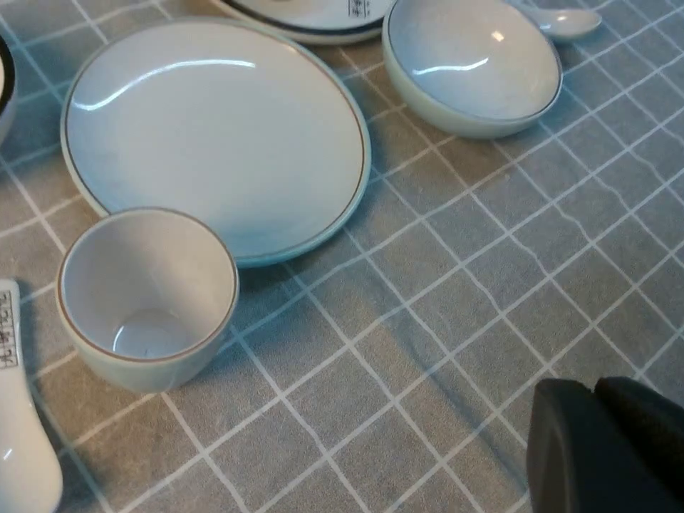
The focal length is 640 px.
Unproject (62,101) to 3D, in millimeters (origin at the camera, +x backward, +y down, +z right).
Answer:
(-389, -93, -168)

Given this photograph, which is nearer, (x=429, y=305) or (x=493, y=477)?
(x=493, y=477)

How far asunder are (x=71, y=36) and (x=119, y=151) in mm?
101

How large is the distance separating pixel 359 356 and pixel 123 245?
14.0 centimetres

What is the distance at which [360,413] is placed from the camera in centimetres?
33.9

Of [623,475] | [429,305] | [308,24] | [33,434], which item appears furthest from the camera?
[308,24]

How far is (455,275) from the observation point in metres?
0.397

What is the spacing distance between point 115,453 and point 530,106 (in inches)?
13.72

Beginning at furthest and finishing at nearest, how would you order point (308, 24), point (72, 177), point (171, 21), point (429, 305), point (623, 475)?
point (308, 24) > point (171, 21) > point (429, 305) > point (72, 177) > point (623, 475)

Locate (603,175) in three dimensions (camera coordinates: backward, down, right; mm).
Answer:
(-474, -59, 190)

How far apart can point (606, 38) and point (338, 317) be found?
0.372m

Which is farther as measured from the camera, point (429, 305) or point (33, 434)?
point (429, 305)

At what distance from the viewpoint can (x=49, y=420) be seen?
0.300 m

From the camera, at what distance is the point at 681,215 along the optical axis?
1.552 ft

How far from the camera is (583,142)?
48.6 cm

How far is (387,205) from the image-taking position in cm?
41.1

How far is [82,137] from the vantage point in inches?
14.20

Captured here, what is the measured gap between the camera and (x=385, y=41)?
0.419 meters

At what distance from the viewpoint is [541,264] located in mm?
418

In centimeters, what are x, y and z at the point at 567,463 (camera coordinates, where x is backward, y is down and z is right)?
(-9.3, 3.0, 3.2)

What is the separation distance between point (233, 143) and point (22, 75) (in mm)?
132

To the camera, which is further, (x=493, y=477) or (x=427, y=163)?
(x=427, y=163)

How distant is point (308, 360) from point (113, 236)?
124mm
